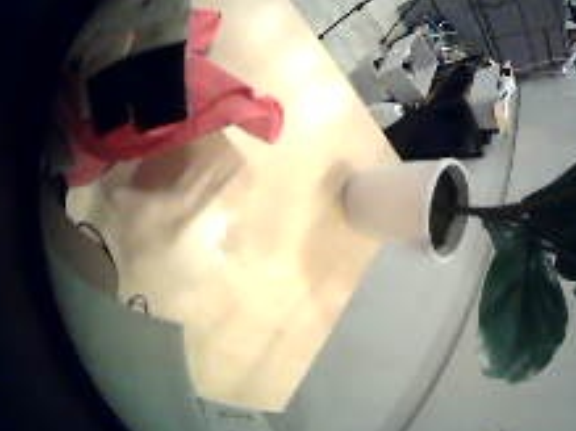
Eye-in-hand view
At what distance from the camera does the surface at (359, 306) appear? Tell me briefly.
Depth: 92.0 centimeters.
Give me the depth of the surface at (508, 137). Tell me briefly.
Around 57.5 centimeters.
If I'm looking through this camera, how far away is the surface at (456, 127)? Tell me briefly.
I'd say 71.8 centimeters.
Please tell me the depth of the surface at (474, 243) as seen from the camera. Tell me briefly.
About 55.8 centimeters from the camera.
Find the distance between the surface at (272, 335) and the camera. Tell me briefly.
Maybe 40.8 centimeters.
